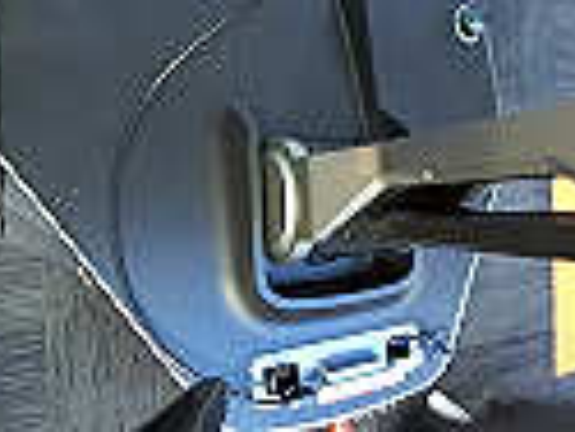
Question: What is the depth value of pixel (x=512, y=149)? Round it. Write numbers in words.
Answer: Twenty-one centimetres

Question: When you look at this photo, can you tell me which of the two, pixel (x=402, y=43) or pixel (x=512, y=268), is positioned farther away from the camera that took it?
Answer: Pixel (x=512, y=268)

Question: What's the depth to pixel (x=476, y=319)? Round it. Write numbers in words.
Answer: One hundred three centimetres

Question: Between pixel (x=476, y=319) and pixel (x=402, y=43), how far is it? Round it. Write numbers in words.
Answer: Seventy-four centimetres

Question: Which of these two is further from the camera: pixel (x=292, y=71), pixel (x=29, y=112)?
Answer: Pixel (x=292, y=71)

